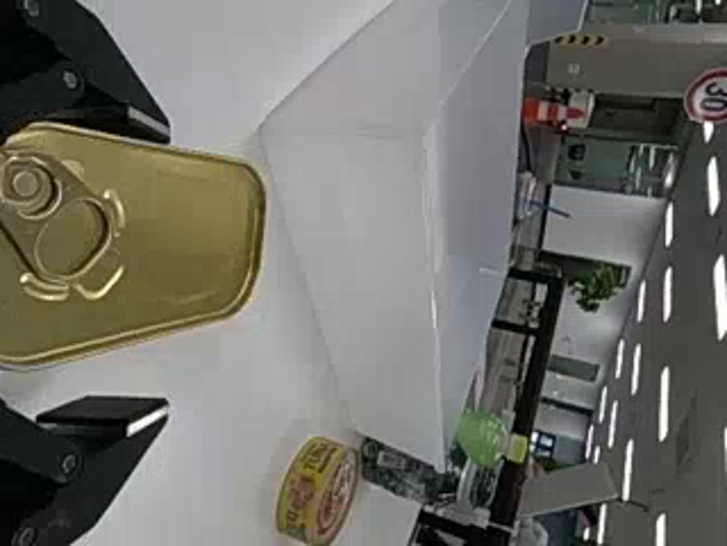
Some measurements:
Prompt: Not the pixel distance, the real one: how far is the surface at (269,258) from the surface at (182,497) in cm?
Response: distance from the surface at (269,258) to the surface at (182,497) is roughly 13.0 cm

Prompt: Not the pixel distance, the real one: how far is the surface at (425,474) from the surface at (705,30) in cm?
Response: distance from the surface at (425,474) to the surface at (705,30) is roughly 793.4 cm

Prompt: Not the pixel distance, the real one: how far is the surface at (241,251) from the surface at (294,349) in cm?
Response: distance from the surface at (241,251) to the surface at (294,349) is roughly 16.1 cm

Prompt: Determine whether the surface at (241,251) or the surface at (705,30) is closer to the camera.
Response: Out of the surface at (241,251) and the surface at (705,30), closest to the camera is the surface at (241,251).

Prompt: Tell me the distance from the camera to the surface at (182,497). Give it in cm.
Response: The camera sees the surface at (182,497) at a depth of 25.0 cm.

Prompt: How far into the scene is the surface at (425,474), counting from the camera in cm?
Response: The distance from the camera to the surface at (425,474) is 46.4 cm.

